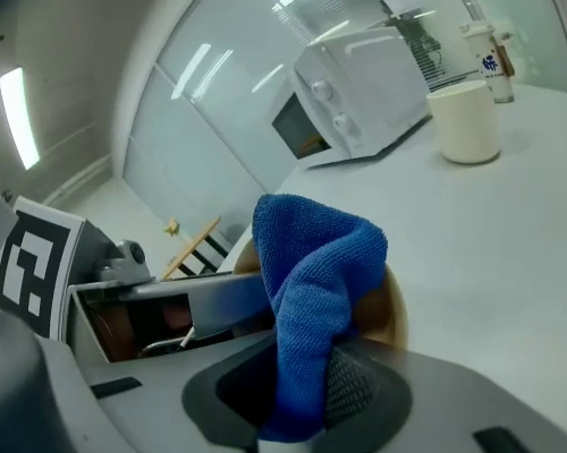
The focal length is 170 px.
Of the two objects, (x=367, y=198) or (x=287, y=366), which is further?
(x=367, y=198)

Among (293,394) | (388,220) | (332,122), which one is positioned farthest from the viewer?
(332,122)

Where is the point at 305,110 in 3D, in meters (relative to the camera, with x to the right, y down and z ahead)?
(0.044, -0.258, 0.345)

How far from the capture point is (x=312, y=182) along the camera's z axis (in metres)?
0.476

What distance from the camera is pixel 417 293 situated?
9.6cm

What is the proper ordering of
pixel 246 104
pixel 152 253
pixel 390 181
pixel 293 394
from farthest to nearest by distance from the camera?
pixel 152 253 > pixel 246 104 > pixel 390 181 > pixel 293 394

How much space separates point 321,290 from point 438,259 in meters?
0.109

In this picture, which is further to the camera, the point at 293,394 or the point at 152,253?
the point at 152,253

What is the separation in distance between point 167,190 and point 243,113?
5.202 ft

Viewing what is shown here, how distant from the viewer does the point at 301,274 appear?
7.5 centimetres

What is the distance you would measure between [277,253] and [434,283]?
0.115 m

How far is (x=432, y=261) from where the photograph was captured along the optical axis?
0.345 ft

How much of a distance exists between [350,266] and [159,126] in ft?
7.442

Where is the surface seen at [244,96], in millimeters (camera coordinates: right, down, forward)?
(-311, -987, 1160)

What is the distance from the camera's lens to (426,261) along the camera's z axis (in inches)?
4.29

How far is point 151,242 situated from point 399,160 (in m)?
3.196

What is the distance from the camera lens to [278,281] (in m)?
0.097

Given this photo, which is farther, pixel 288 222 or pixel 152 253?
pixel 152 253

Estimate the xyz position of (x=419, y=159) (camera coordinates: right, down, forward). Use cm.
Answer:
(21.2, -11.4, 22.0)

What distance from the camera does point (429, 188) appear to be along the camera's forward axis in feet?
0.536

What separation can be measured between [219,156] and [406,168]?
167.0cm

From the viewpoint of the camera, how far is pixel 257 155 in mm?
1454

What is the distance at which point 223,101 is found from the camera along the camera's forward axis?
1221 millimetres
